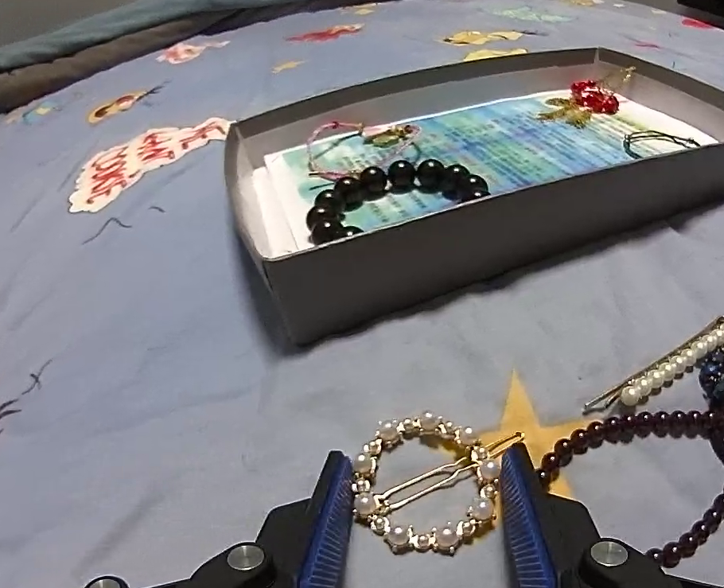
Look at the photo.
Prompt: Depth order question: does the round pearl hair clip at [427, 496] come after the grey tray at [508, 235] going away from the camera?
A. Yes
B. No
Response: B

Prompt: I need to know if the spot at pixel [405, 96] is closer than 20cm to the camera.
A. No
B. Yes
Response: A

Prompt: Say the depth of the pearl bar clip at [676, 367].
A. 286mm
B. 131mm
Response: B

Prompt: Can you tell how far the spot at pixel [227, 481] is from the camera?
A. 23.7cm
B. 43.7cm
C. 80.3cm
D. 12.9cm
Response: D

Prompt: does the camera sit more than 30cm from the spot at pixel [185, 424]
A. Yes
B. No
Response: B

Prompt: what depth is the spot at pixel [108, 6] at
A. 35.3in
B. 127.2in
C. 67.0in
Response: C

